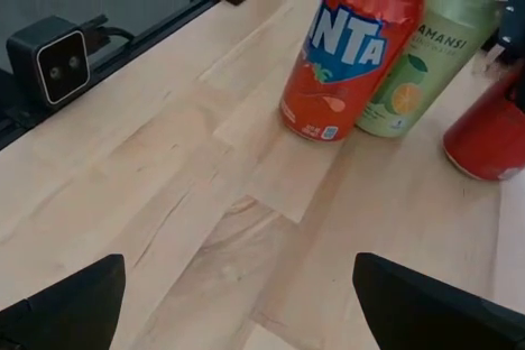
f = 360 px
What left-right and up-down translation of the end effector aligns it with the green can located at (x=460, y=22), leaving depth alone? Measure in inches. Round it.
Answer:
right 6; up 3
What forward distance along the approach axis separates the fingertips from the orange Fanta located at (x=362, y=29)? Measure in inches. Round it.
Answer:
6
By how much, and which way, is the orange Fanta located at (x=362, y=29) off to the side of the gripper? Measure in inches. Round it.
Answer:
right 3
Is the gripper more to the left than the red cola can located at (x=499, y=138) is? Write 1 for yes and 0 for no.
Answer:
1
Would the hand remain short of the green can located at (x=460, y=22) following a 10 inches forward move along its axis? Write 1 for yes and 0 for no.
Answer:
0
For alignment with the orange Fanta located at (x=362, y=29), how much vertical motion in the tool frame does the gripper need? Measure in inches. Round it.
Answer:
up 3
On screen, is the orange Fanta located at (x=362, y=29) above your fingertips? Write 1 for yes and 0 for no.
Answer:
1
